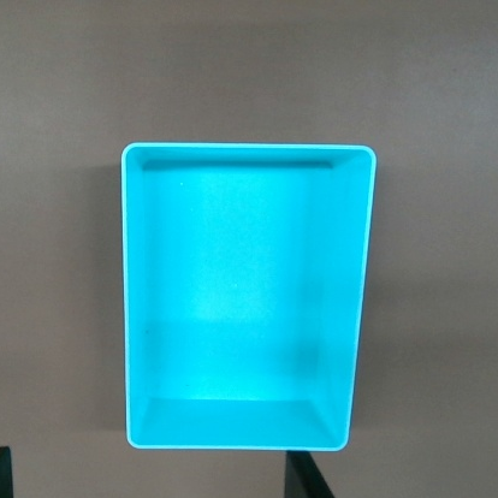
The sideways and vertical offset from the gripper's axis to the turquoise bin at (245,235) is 8.6 cm to the right and 8.0 cm up.
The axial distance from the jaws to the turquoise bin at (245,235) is 38.0 cm.
